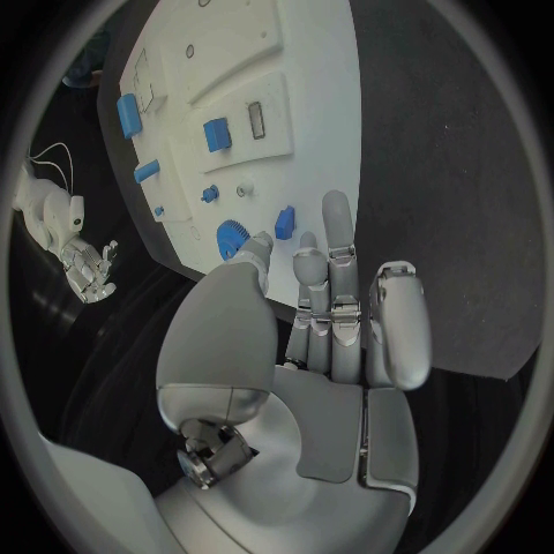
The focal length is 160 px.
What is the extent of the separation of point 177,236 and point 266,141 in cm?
27.0

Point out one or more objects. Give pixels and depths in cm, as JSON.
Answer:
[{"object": "gear", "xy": [231, 239], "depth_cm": 19.7}]

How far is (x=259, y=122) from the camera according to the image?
0.357 ft

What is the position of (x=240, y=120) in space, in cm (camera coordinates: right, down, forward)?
(-3.5, -11.2, 11.3)

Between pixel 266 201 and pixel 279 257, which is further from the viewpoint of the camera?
pixel 279 257

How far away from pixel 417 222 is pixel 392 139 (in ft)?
0.205

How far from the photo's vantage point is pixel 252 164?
14.3 centimetres

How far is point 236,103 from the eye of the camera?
105mm

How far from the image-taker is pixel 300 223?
0.159 metres

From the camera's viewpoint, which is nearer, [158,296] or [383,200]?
[383,200]

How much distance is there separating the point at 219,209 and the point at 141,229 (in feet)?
1.395

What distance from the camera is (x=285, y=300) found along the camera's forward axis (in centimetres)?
24.5

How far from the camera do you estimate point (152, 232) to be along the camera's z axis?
0.359m

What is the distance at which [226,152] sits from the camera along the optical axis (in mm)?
137

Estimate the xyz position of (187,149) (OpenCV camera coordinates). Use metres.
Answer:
(-0.119, -0.133, 0.159)

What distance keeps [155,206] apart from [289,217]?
0.285 metres

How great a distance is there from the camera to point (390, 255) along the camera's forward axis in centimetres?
13.7
